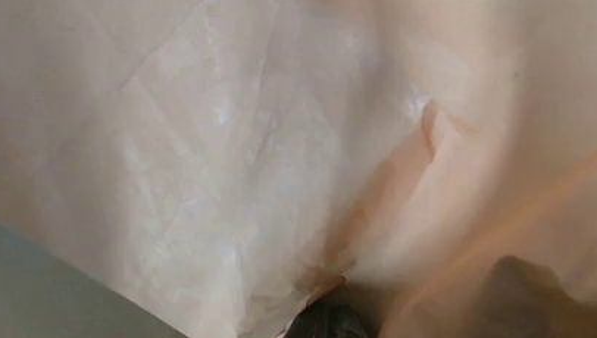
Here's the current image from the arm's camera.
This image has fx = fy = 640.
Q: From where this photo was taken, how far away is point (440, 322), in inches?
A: 4.4 inches
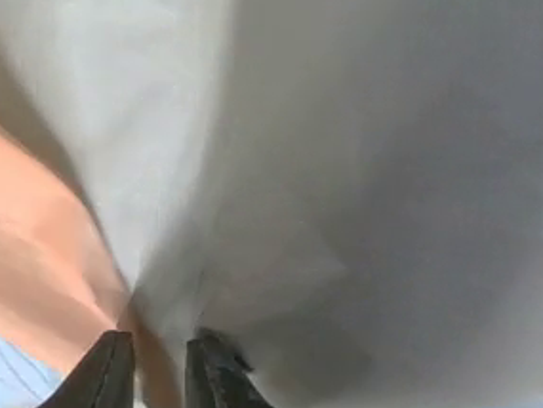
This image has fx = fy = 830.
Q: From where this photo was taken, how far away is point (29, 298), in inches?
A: 6.4 inches
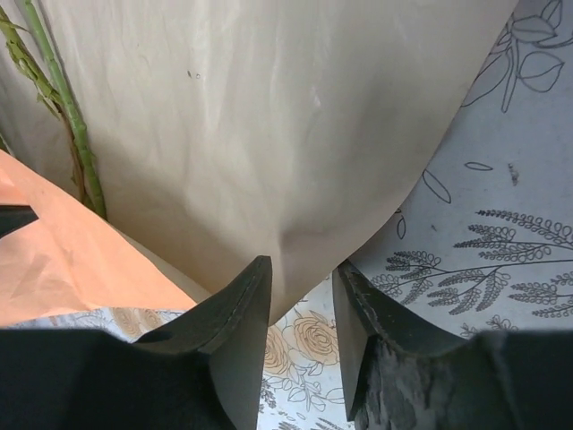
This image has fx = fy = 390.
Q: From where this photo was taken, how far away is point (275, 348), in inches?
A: 7.8 inches
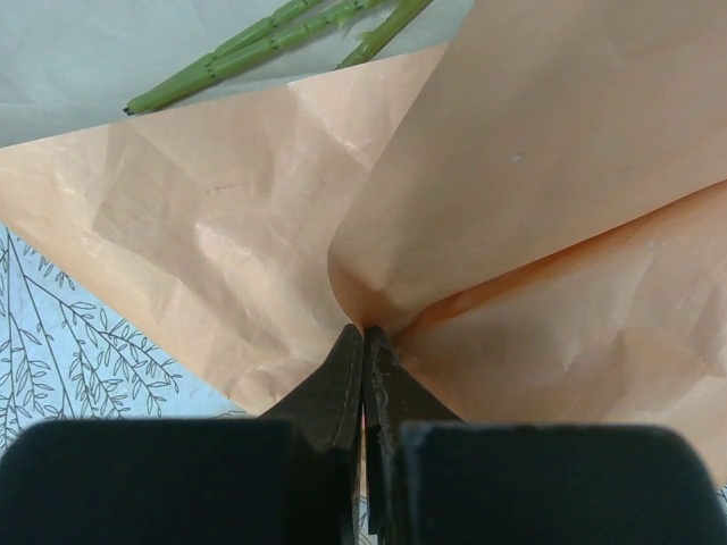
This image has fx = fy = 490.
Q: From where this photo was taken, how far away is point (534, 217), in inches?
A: 5.2 inches
